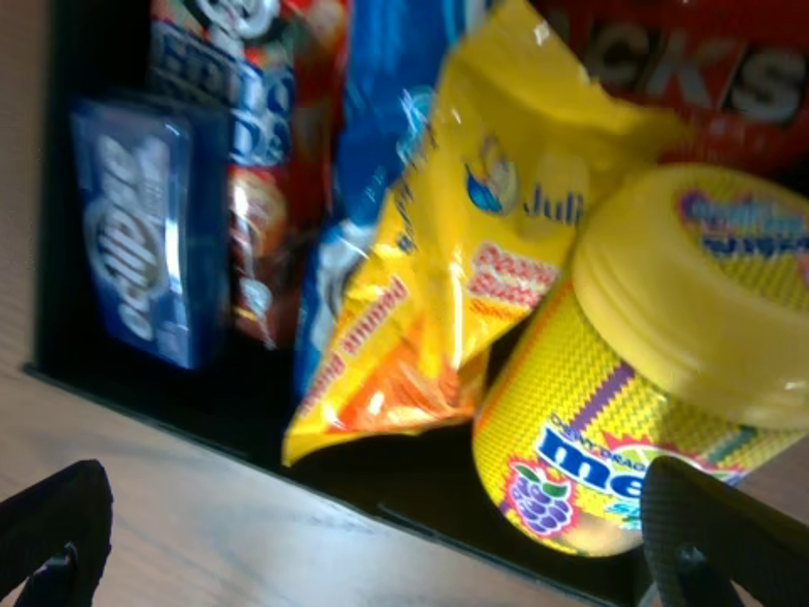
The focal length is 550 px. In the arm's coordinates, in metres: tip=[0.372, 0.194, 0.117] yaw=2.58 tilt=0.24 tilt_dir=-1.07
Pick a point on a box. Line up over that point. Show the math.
Box: pixel (398, 478)
Going straight down, the gripper lands at: (404, 392)
Offset right in the picture ~ -0.004 m
Offset up in the picture ~ -0.041 m
Picture right, in the arm's axes = (cos(yaw), sin(yaw)) = (cos(2.58), sin(2.58)) = (-0.846, 0.533)
Picture up, in the arm's axes = (-sin(yaw), cos(yaw)) = (-0.533, -0.846)
Move = offset right * picture right + offset up * picture up = -0.004 * (-0.846, 0.533) + (-0.041) * (-0.533, -0.846) = (0.025, 0.033) m
New position = tip + move = (0.372, 0.194) + (0.025, 0.033) = (0.397, 0.227) m
Length of the move = sqrt(0.025**2 + 0.033**2) = 0.041 m
Lined up before moving (within 0.02 m)? 0.041 >= 0.02, so no
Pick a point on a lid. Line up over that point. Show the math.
Lid: pixel (739, 294)
Going straight down, the gripper lands at: (404, 392)
Offset right in the picture ~ 0.059 m
Offset up in the picture ~ 0.036 m
Picture right, in the arm's axes = (cos(yaw), sin(yaw)) = (cos(2.58), sin(2.58)) = (-0.846, 0.533)
Picture up, in the arm's axes = (-sin(yaw), cos(yaw)) = (-0.533, -0.846)
Move = offset right * picture right + offset up * picture up = 0.059 * (-0.846, 0.533) + 0.036 * (-0.533, -0.846) = (-0.069, 0.001) m
New position = tip + move = (0.372, 0.194) + (-0.069, 0.001) = (0.303, 0.195) m
Length of the move = sqrt((-0.069)**2 + 0.001**2) = 0.069 m
Lined up before moving (within 0.02 m)? 0.069 >= 0.02, so no
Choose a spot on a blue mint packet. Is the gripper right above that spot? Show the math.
Blue mint packet: pixel (150, 142)
Going straight down, the gripper lands at: (404, 392)
Offset right in the picture ~ -0.066 m
Offset up in the picture ~ 0.058 m
Picture right, in the arm's axes = (cos(yaw), sin(yaw)) = (cos(2.58), sin(2.58)) = (-0.846, 0.533)
Picture up, in the arm's axes = (-sin(yaw), cos(yaw)) = (-0.533, -0.846)
Move = offset right * picture right + offset up * picture up = -0.066 * (-0.846, 0.533) + 0.058 * (-0.533, -0.846) = (0.025, -0.084) m
New position = tip + move = (0.372, 0.194) + (0.025, -0.084) = (0.397, 0.110) m
Length of the move = sqrt(0.025**2 + (-0.084)**2) = 0.088 m
Lined up (within 0.02 m)? 0.088 >= 0.02, so no
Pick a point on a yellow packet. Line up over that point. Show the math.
Yellow packet: pixel (536, 144)
Going straight down, the gripper lands at: (404, 392)
Offset right in the picture ~ 0.026 m
Offset up in the picture ~ 0.059 m
Picture right, in the arm's axes = (cos(yaw), sin(yaw)) = (cos(2.58), sin(2.58)) = (-0.846, 0.533)
Picture up, in the arm's axes = (-sin(yaw), cos(yaw)) = (-0.533, -0.846)
Move = offset right * picture right + offset up * picture up = 0.026 * (-0.846, 0.533) + 0.059 * (-0.533, -0.846) = (-0.053, -0.036) m
New position = tip + move = (0.372, 0.194) + (-0.053, -0.036) = (0.319, 0.158) m
Length of the move = sqrt((-0.053)**2 + (-0.036)**2) = 0.064 m
Lined up before moving (within 0.02 m)? 0.064 >= 0.02, so no
